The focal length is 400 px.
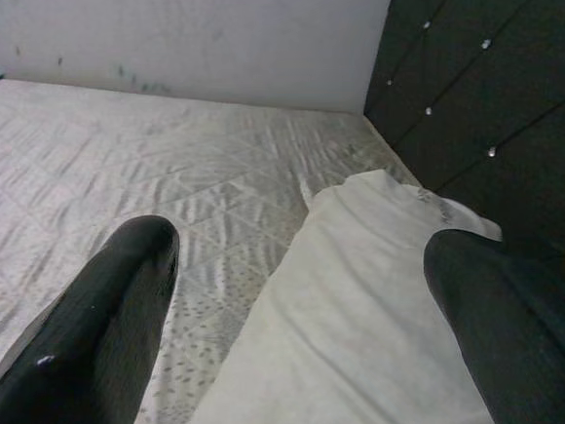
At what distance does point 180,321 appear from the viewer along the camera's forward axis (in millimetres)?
559

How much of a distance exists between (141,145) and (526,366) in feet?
3.351

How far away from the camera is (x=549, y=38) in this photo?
26.85 inches

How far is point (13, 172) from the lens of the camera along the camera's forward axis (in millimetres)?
808

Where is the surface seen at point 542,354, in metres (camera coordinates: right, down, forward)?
(0.041, 0.023, 0.062)

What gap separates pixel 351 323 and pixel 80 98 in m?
1.135

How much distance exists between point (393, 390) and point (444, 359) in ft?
0.226

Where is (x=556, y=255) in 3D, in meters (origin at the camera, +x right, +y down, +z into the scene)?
(0.450, 0.072, 0.646)

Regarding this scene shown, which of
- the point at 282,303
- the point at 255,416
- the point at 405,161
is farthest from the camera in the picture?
the point at 405,161

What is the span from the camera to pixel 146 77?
130.6 centimetres

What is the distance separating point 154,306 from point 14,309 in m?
0.573

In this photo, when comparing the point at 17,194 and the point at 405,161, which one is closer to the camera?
the point at 17,194

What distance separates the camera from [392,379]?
34.8cm

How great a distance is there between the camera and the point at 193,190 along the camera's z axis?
0.852 meters

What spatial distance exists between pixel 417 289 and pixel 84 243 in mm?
531

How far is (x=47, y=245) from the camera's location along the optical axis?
2.120 feet

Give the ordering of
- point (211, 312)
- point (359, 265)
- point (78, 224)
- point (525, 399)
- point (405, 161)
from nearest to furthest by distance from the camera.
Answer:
point (525, 399), point (359, 265), point (211, 312), point (78, 224), point (405, 161)

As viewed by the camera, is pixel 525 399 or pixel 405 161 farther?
pixel 405 161

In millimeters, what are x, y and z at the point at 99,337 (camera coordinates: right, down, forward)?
(-28, 19, 60)

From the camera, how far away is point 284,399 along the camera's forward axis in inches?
13.42

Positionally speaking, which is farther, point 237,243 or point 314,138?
point 314,138

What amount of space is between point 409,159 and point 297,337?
0.831 metres

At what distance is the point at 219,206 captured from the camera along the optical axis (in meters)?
0.817
